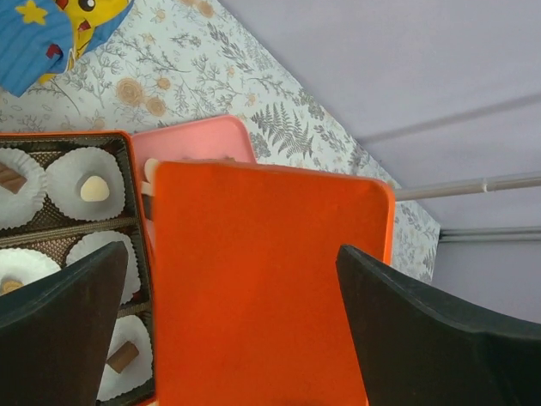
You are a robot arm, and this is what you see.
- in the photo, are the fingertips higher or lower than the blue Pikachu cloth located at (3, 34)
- Lower.
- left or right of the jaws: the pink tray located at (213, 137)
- Left.
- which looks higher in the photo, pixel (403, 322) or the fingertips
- The fingertips.
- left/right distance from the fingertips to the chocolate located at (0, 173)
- Left: 9.9 inches.
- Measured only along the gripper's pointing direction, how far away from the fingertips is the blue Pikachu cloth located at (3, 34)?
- About 10.2 inches.
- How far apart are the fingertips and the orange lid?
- About 5.1 inches.
